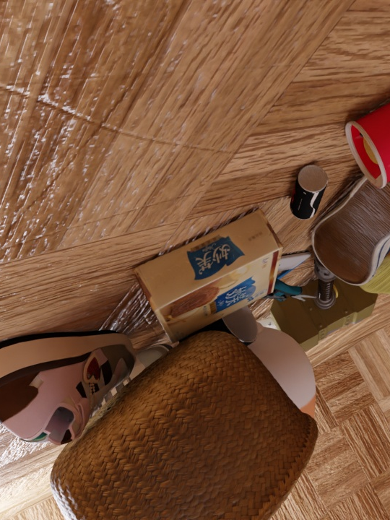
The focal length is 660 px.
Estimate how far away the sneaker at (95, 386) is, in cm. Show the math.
Opposite edges: (1, 419), (154, 362)
True span parallel to the image plane ≈ 25.1 cm
Span in the image = sqrt((154 - 1)^2 + (419 - 362)^2) = 163 px
Distance from the camera = focal length * true span / span in the image = 660 * 25.1 / 163 = 101.6 cm
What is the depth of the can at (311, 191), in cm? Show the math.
Opposite edges: (318, 165), (297, 218)
True span parallel to the image plane ≈ 6.0 cm
Span in the image = sqrt((318 - 297)^2 + (218 - 165)^2) = 57 px
Distance from the camera = focal length * true span / span in the image = 660 * 6.0 / 57 = 69.5 cm
